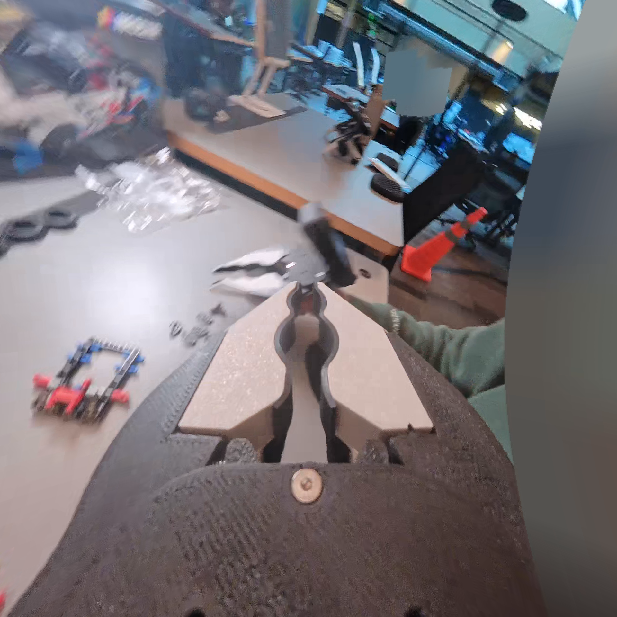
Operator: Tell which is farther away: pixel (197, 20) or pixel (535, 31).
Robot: Pixel (535, 31) is further.
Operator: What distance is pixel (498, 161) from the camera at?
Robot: About 3.04 meters.
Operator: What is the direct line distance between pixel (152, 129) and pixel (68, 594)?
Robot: roughly 0.71 meters
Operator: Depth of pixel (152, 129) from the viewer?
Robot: Roughly 0.54 meters from the viewpoint.
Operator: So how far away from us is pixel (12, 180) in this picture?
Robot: That's 0.41 meters.
